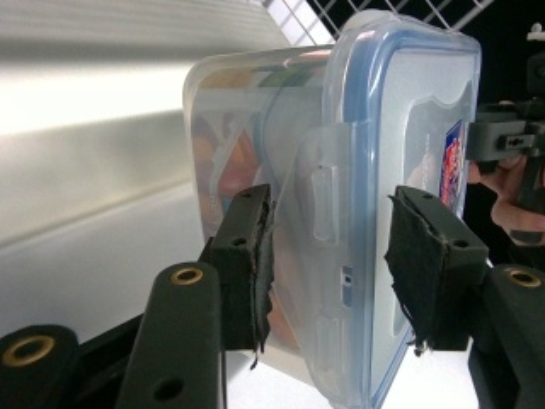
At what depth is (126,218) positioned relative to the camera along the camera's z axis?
0.626 ft

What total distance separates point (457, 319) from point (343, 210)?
0.038 metres

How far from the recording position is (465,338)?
7.8 centimetres

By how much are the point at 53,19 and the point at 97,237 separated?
4.92 inches

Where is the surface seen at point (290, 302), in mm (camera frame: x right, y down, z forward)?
(7, 35, 132)

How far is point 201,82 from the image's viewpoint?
0.141 meters

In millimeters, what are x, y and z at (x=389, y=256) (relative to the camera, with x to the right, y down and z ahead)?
(34, 15, 106)

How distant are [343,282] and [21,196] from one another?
0.434 feet

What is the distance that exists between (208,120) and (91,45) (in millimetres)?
124

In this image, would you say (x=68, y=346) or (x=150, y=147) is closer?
(x=68, y=346)

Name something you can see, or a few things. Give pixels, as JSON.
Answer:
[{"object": "container", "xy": [397, 111]}]

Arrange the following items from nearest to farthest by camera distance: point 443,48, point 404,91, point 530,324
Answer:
point 530,324 → point 404,91 → point 443,48

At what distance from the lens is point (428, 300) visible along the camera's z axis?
79 millimetres

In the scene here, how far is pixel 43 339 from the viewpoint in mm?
60

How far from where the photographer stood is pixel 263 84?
0.118 m

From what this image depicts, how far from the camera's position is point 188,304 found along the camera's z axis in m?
0.064

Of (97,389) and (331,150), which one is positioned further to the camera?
(331,150)

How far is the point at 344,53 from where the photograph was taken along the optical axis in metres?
0.093
